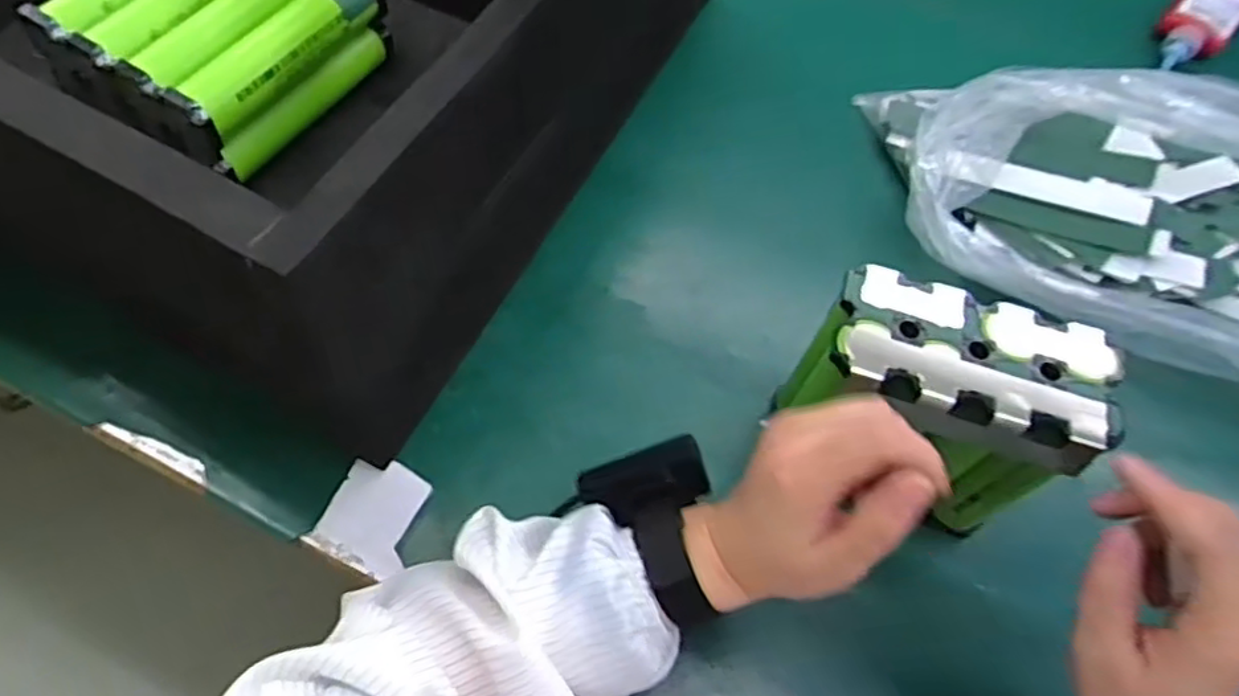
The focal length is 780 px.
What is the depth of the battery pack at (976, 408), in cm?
44.5
